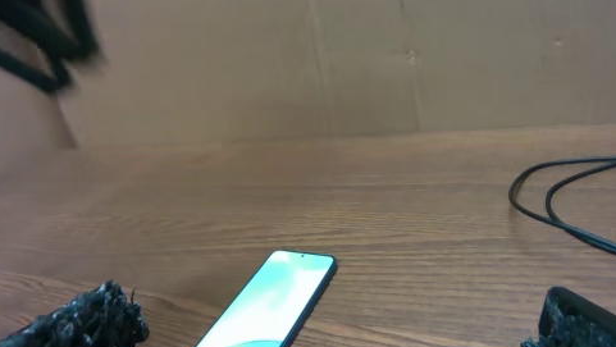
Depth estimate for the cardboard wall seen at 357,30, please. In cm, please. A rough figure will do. It's about 59 cm away.
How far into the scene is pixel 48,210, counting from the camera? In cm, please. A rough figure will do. Estimated at 75 cm.
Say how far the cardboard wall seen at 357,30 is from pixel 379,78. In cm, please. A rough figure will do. Just about 8 cm.
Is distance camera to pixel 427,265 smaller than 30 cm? No.
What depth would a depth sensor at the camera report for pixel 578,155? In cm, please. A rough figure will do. It's about 47 cm away.
